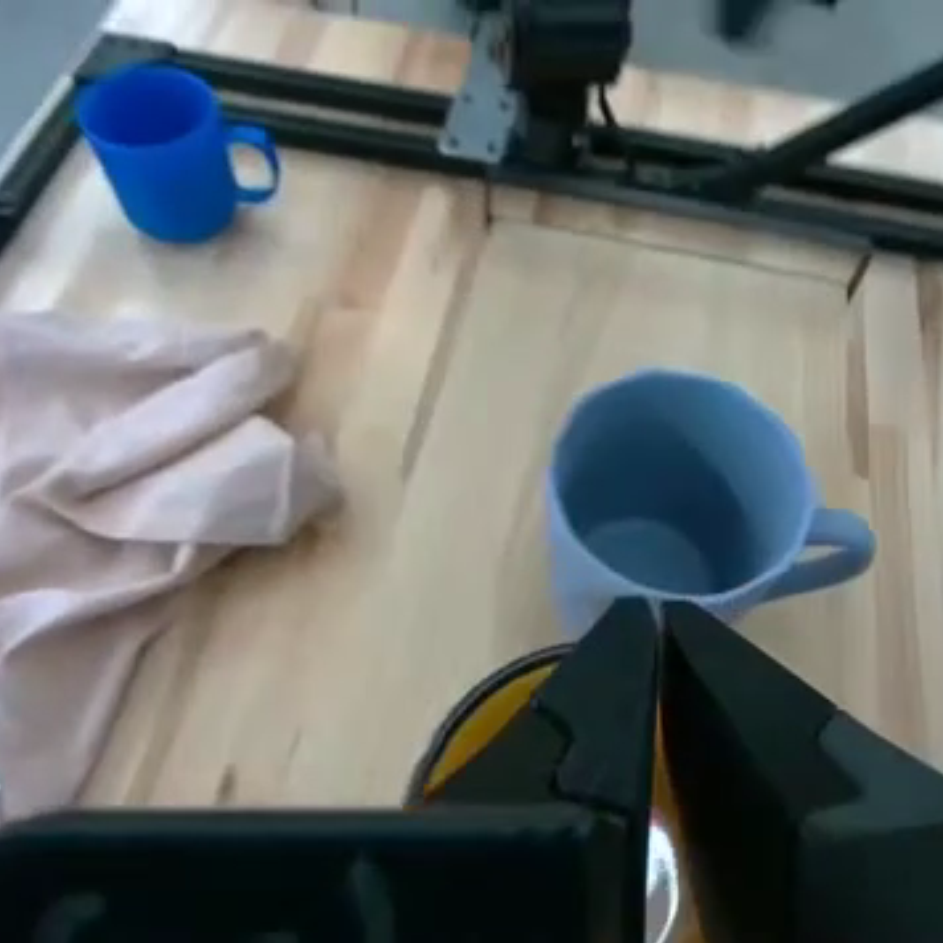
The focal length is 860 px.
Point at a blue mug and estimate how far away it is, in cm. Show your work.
Location: (157, 131)
Opposite edges: (111, 182), (226, 122)
Span in the image = √((226 − 111)² + (182 − 122)²) = 130 px
Physical span ≈ 8.7 cm
Distance from the camera = focal length × physical span ÷ span in the image = 860 × 8.7 ÷ 130 = 57.6 cm
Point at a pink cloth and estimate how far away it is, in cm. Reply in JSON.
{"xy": [27, 462], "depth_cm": 51.7}
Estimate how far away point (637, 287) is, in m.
0.652
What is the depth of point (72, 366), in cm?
54.0
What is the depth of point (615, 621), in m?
0.097
